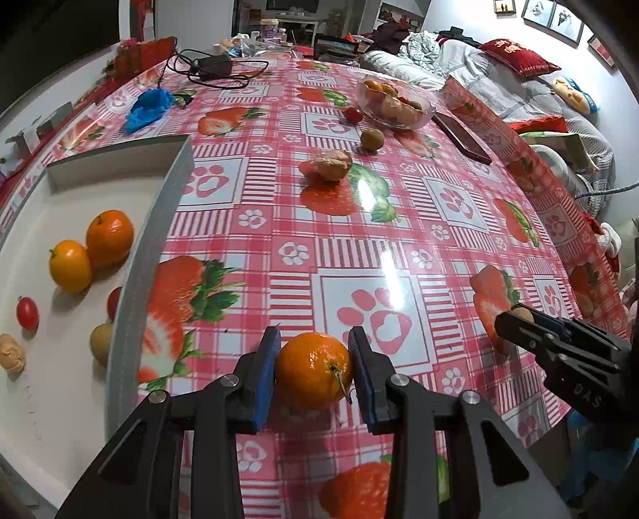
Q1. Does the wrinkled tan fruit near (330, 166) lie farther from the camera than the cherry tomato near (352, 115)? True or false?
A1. False.

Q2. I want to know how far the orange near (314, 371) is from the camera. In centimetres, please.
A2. 9cm.

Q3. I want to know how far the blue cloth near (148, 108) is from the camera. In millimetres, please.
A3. 233mm.

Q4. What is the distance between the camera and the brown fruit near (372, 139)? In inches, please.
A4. 9in.

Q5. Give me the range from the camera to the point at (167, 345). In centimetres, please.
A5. 11cm.

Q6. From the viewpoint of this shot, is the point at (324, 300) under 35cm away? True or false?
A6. True.

